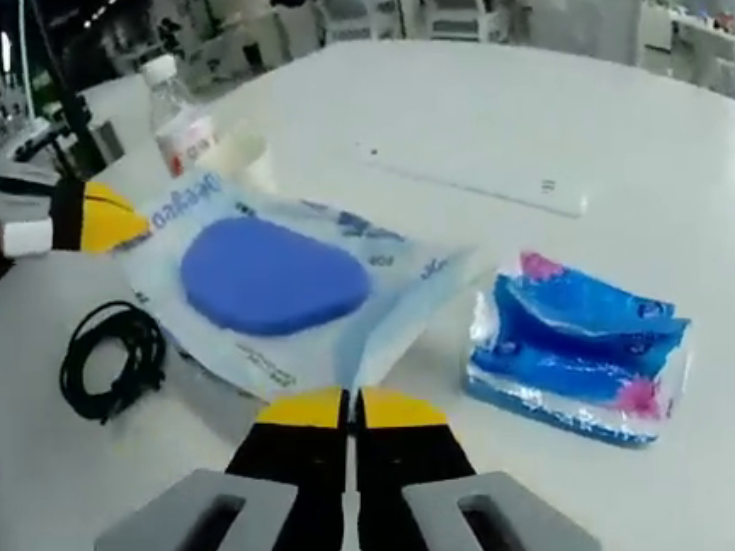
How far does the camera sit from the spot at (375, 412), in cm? 9.6 centimeters
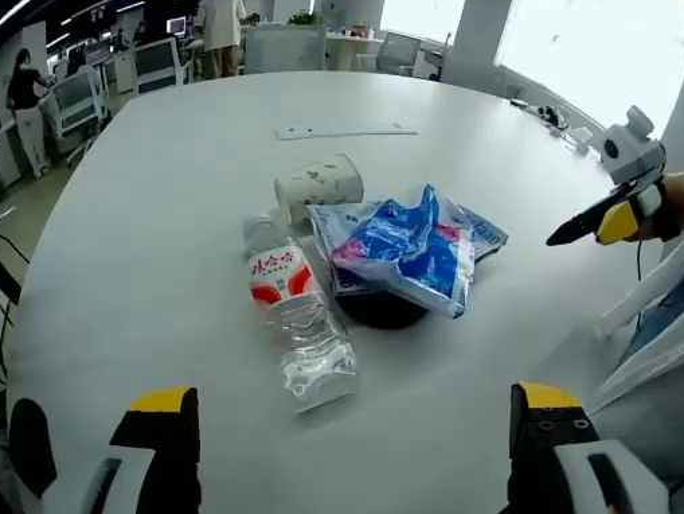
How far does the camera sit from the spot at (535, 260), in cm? 33.0 centimeters
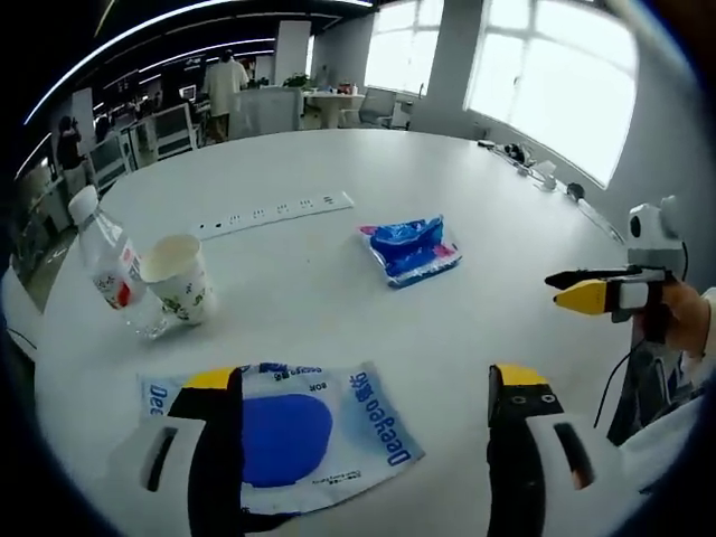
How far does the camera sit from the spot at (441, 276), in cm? 31.0 centimeters
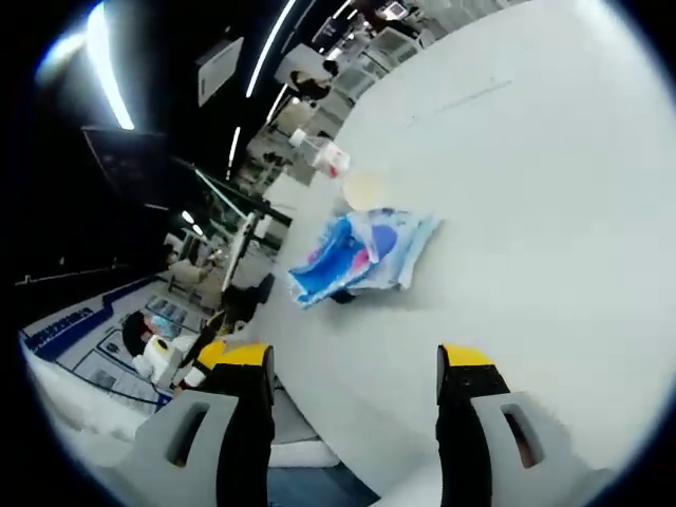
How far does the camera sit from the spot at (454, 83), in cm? 33.8 centimeters
